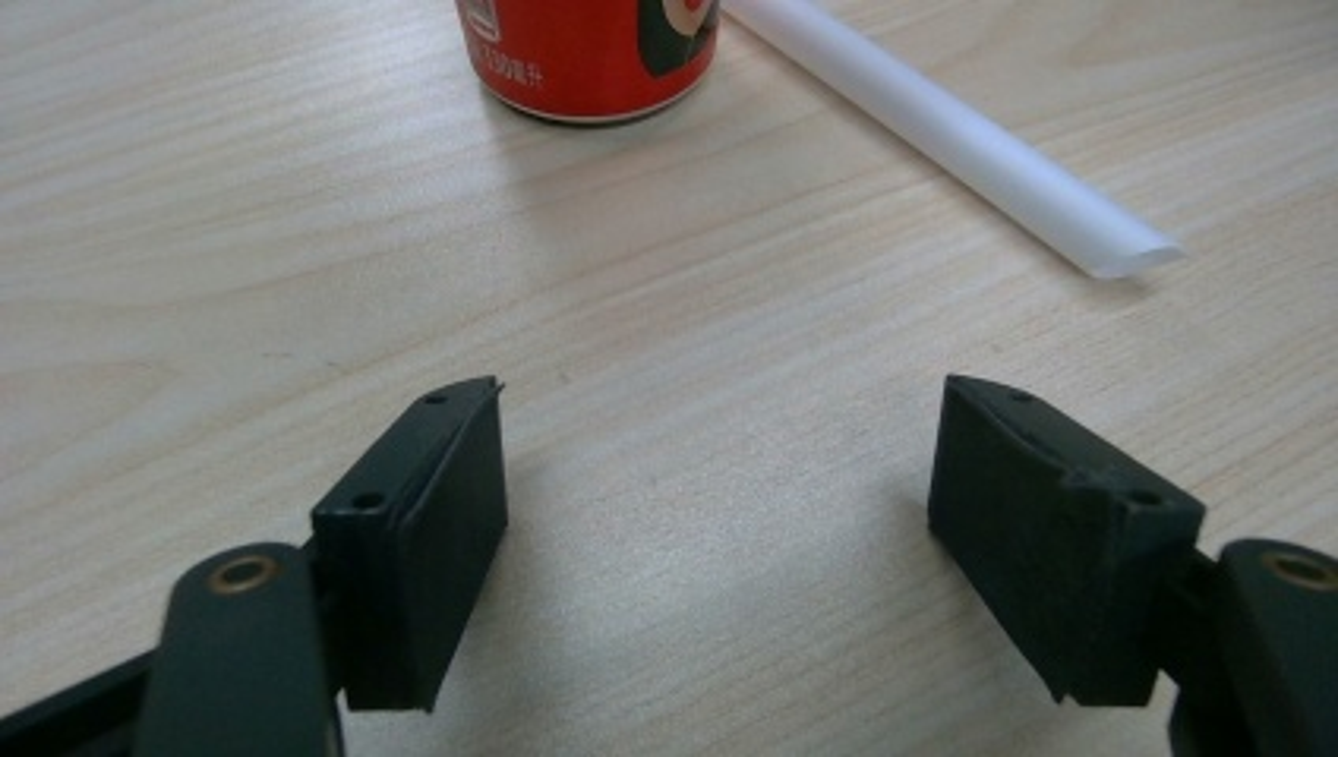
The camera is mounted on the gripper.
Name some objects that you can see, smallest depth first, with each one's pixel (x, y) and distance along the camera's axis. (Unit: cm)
- white paper tube: [1074, 219], 13.2 cm
- red soda can: [569, 61], 13.4 cm

